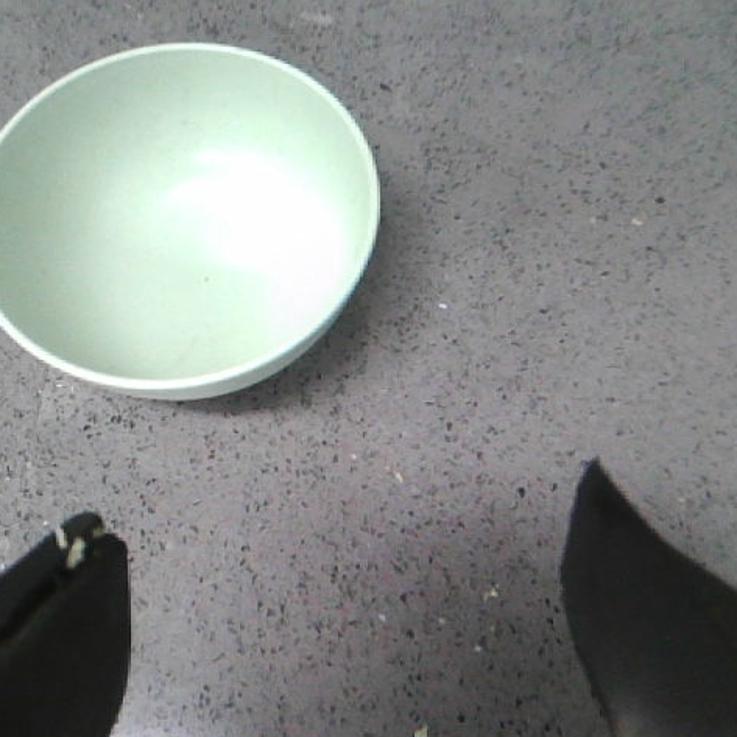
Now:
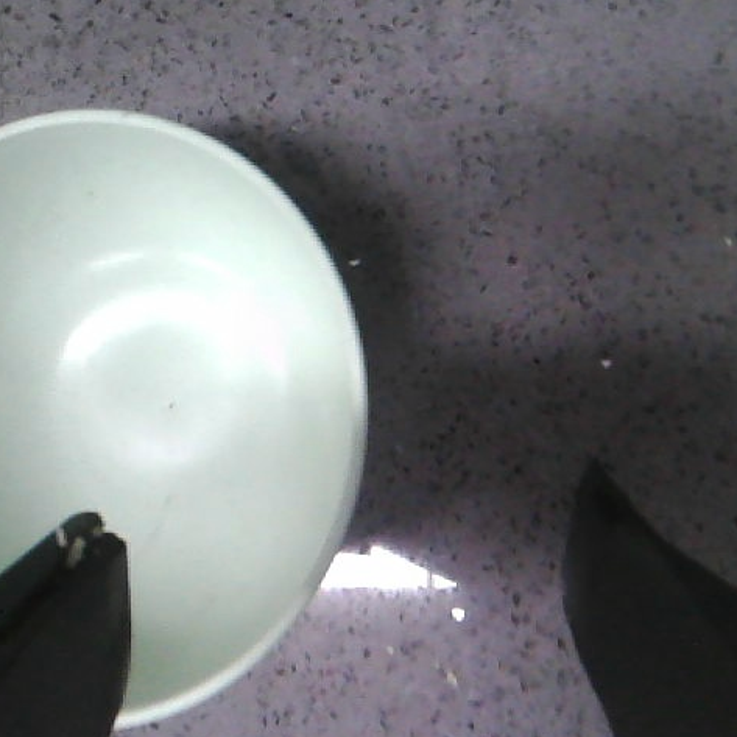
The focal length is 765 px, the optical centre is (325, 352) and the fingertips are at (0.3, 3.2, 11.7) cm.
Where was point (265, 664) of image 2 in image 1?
[253, 465]
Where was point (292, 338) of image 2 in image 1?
[318, 239]
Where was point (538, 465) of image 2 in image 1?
[468, 339]
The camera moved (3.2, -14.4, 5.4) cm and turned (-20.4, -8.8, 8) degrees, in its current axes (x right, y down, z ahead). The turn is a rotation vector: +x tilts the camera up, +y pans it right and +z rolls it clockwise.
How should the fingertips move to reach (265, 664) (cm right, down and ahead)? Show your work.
Match in image 1: (253, 465)
Lens distortion: small
With the camera's turn undone = (253, 465) rotated by (20.4, 8.8, -8) degrees = (369, 191)
Disparity in y = 191 - 664 = -473 px
Pixels from centre = 191 - 352 = -161 px
Depth = (focal length * move down - pixels from centre * move ahead) / disparity = (765 * (-14.4) - (-161) * 5.4) / (-473) = (-11016 - (-869.4)) / (-473) = -10146.6 / (-473) = 21.5 cm
Right of the camera = (x - centre x) * depth / focal length = (265 - 325) * 21.5 / 765 = -1.7 cm
Down from the camera = (y - centre y) * depth / focal length = (664 - 352) * 21.5 / 765 = 8.8 cm
From the fingertips = (right, down, depth) - fingertips = (-1.7, 8.8, 21.5) - (0.3, 3.2, 11.7) = (-2.0, 5.6, 9.8) cm
Between the fingers? no
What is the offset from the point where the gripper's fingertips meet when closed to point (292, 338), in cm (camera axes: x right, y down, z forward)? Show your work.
Match in image 1: (318, 239)
Lens distortion: small
With the camera's turn undone = (318, 239) rotated by (20.4, 8.8, -8) degrees = (405, -77)
Disparity in y = -77 - 338 = -415 px
Pixels from centre = -77 - 352 = -429 px
Depth = (focal length * move down - pixels from centre * move ahead) / disparity = (765 * (-14.4) - (-429) * 5.4) / (-415) = (-11016 - (-2316.6)) / (-415) = -8699.4 / (-415) = 21.0 cm
Right of the camera = (x - centre x) * depth / focal length = (292 - 325) * 21.0 / 765 = -0.9 cm
Down from the camera = (y - centre y) * depth / focal length = (338 - 352) * 21.0 / 765 = -0.4 cm
From the fingertips = (right, down, depth) - fingertips = (-0.9, -0.4, 21.0) - (0.3, 3.2, 11.7) = (-1.2, -3.6, 9.3) cm
Between the fingers? no
